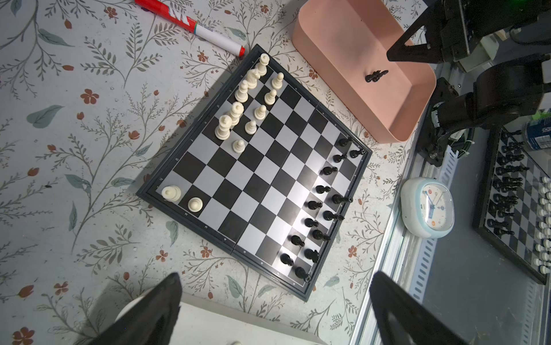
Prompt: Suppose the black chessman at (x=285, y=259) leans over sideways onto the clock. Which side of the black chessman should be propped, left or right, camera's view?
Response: right

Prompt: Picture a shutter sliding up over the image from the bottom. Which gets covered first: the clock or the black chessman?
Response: the black chessman

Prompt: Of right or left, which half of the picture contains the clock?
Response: right

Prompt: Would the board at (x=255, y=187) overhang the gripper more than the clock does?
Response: yes

